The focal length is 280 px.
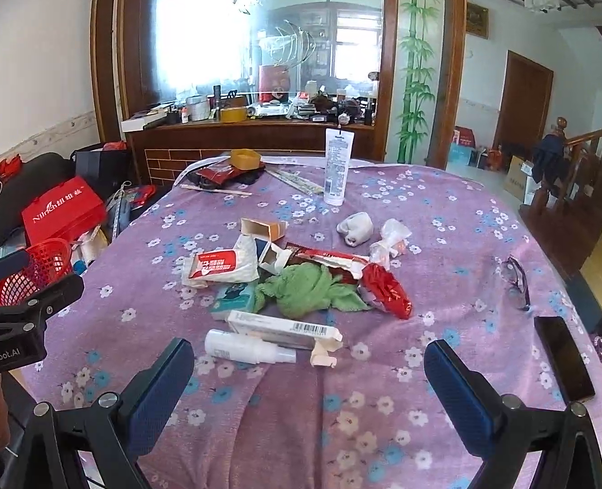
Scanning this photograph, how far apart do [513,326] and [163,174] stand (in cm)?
146.0

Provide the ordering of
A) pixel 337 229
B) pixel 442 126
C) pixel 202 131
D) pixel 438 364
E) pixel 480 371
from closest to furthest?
pixel 438 364
pixel 480 371
pixel 337 229
pixel 442 126
pixel 202 131

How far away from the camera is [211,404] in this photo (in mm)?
234

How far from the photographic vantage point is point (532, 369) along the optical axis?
0.24 meters

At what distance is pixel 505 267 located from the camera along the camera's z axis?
1.354 ft

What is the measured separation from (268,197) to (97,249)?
0.72 m

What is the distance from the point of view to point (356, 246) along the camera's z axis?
0.47m

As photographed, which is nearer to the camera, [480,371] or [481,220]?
[480,371]

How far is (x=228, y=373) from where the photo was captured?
0.27 meters

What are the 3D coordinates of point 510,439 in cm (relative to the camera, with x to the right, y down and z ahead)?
(5.3, 4.8, 4.2)

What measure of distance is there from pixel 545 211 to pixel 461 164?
160.2 centimetres

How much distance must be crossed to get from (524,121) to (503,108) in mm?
443

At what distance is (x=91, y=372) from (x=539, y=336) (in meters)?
0.61

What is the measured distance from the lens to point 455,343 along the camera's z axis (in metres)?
0.30

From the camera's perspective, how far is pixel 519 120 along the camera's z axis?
3.18 m

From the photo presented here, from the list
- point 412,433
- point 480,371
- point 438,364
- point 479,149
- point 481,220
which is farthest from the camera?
point 479,149

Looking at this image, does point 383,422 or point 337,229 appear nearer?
point 383,422

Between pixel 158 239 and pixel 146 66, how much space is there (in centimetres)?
130.0

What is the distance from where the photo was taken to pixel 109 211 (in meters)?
1.03

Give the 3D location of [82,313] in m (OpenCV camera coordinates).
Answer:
(-0.332, 0.098, 0.315)

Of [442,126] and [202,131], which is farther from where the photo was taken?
[202,131]

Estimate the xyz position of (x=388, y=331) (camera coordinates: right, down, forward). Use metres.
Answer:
(0.108, 0.107, 0.321)

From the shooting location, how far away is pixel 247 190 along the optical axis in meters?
0.66
